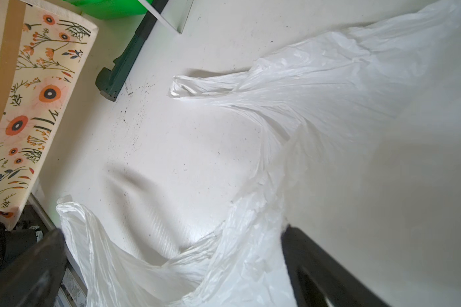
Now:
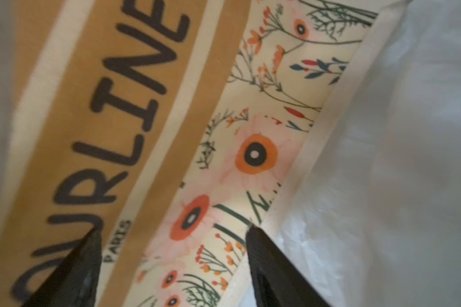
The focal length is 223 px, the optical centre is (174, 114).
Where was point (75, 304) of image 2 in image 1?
on the gripper
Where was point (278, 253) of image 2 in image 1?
moved
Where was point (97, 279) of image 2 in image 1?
on the gripper
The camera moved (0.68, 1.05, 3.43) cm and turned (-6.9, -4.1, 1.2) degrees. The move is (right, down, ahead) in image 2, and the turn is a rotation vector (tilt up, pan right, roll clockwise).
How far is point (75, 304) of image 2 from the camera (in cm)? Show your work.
In image 1: it moves with the camera, so can't triangulate
Depth by eye ≈ 6.9 cm
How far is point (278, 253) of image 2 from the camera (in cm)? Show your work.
In image 1: it moved, so can't triangulate
Depth by eye ≈ 7.7 cm
